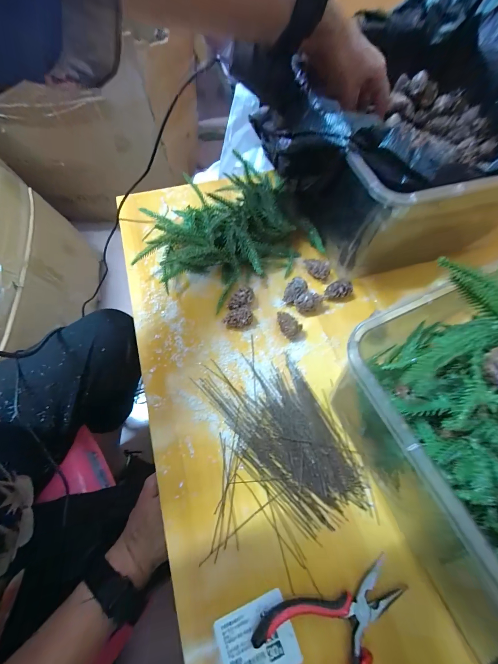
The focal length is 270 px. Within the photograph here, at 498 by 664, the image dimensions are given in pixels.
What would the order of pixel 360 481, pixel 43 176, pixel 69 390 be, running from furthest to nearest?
pixel 43 176 → pixel 69 390 → pixel 360 481

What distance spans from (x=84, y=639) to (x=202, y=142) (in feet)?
5.25

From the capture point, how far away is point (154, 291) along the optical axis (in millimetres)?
346

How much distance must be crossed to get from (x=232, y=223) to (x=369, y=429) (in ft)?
0.93

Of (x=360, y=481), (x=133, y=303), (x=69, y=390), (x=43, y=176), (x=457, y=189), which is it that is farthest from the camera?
(x=43, y=176)

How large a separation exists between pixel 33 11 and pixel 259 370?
12.32 inches

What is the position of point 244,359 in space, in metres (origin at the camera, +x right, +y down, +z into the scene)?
(-0.005, 0.032, 0.314)

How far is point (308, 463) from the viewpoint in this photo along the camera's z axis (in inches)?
10.51

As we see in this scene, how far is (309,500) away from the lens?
259mm

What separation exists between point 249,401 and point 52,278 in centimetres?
71.3

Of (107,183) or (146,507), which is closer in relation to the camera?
(146,507)

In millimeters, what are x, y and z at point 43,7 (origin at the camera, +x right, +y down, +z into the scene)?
(-126, -198, 165)

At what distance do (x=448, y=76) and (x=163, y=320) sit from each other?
0.51 m

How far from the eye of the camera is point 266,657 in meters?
0.22

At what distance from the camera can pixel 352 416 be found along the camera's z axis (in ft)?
0.97

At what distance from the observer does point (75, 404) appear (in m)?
0.42

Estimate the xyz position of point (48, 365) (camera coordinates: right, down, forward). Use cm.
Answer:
(-29.3, 4.9, 39.7)

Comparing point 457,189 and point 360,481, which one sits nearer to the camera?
point 457,189

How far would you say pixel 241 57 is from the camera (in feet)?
0.89

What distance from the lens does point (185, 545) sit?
0.788ft

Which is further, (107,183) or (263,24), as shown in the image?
(107,183)

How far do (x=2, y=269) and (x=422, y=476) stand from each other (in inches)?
30.69

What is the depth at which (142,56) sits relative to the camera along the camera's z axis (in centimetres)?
67.0
